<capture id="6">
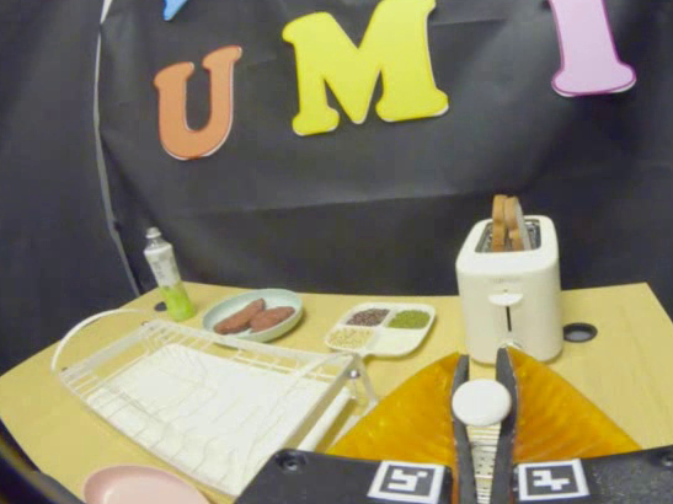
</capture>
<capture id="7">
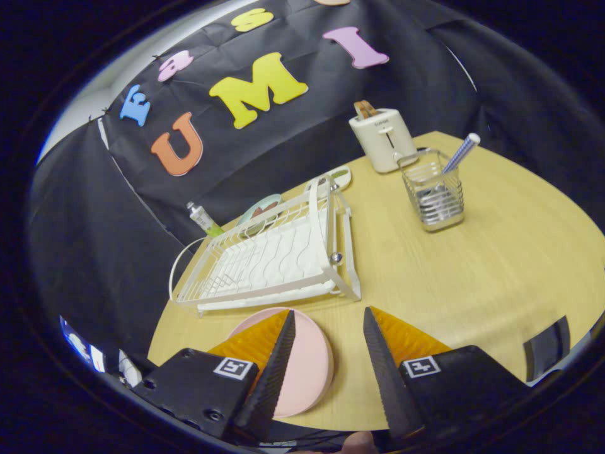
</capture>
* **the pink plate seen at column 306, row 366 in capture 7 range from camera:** 17.7 cm
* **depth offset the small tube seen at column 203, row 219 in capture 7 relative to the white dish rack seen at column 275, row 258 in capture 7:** 26.2 cm
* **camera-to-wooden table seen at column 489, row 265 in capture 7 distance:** 15.2 cm
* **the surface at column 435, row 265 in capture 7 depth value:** 20.2 cm
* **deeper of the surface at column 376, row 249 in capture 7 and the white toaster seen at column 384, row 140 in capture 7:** the white toaster seen at column 384, row 140 in capture 7
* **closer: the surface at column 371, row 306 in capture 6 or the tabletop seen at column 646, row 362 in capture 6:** the tabletop seen at column 646, row 362 in capture 6
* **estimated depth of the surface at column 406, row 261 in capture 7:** 23.5 cm
